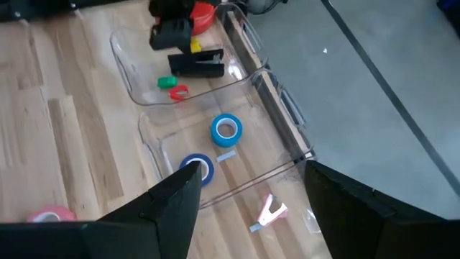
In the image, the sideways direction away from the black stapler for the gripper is right.
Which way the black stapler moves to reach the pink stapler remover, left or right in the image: right.
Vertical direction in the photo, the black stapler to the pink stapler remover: down.
